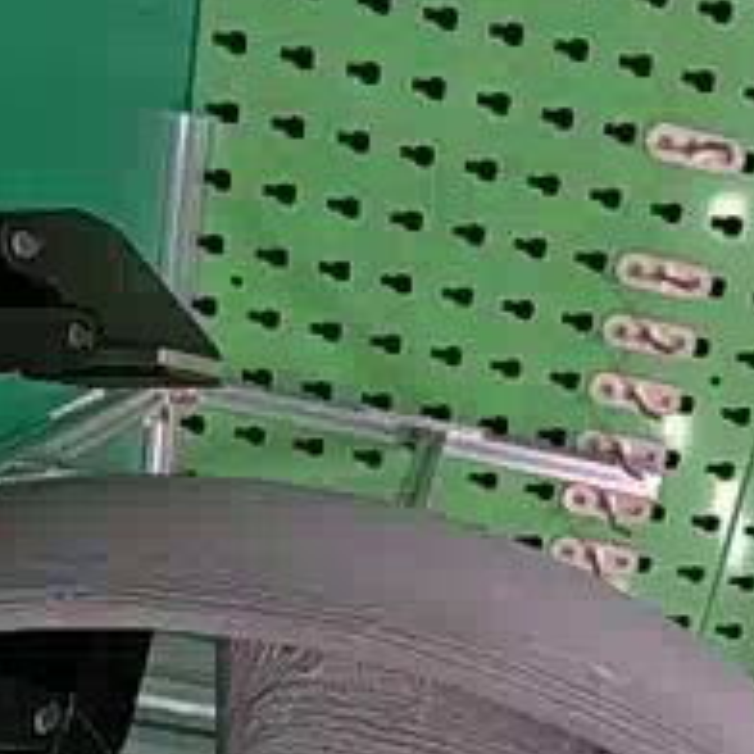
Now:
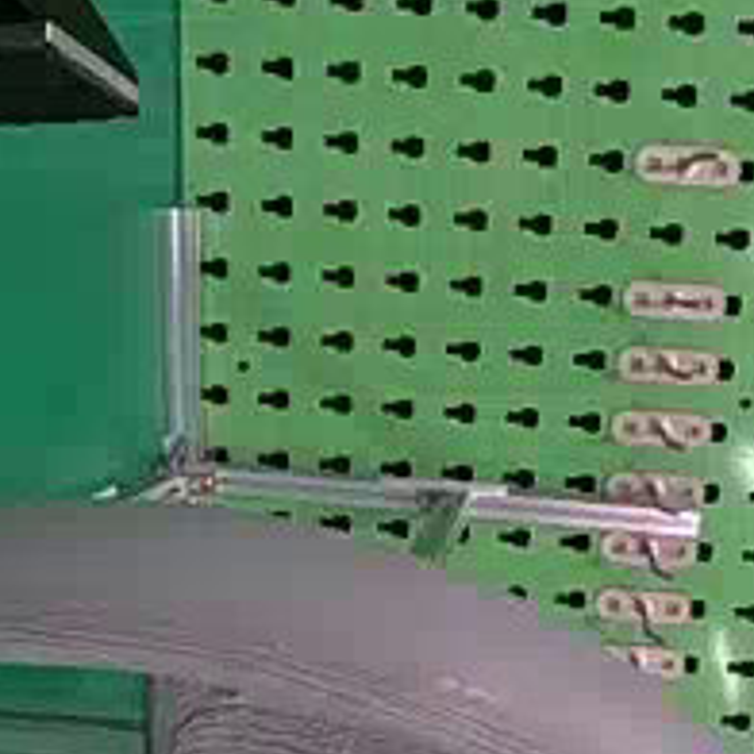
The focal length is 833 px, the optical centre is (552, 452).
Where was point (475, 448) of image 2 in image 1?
[456, 390]
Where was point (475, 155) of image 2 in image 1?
[494, 106]
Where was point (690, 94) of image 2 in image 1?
[709, 80]
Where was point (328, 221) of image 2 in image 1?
[340, 149]
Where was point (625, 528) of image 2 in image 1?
[588, 483]
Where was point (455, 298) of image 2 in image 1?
[456, 243]
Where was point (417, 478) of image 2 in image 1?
[399, 413]
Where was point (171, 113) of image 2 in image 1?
[190, 11]
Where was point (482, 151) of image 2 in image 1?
[502, 104]
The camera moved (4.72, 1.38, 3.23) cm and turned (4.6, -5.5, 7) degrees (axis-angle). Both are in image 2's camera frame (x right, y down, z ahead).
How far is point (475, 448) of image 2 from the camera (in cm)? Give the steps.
In image 1: (456, 390)
Lens distortion: small
Corrected for the turn = (456, 390) rotated by (-4.6, 5.5, -7) degrees = (534, 464)
Shift in x = 534 - 475 = 59 px
Pixels from centre = 534 - 552 = -18 px
Depth = (focal length * move right - pixels from centre * move ahead) / shift = (833 * 4.72 - (-18) * 3.23) / 59 = (3931.76 - (-58.14)) / 59 = 3989.9 / 59 = 67.6 cm
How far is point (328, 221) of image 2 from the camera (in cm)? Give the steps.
In image 1: (340, 149)
Lens distortion: small
Corrected for the turn = (340, 149) rotated by (-4.6, 5.5, -7) degrees = (398, 250)
Shift in x = 398 - 328 = 70 px
Pixels from centre = 398 - 552 = -154 px
Depth = (focal length * move right - pixels from centre * move ahead) / shift = (833 * 4.72 - (-154) * 3.23) / 70 = (3931.76 - (-497.42)) / 70 = 4429.18 / 70 = 63.3 cm
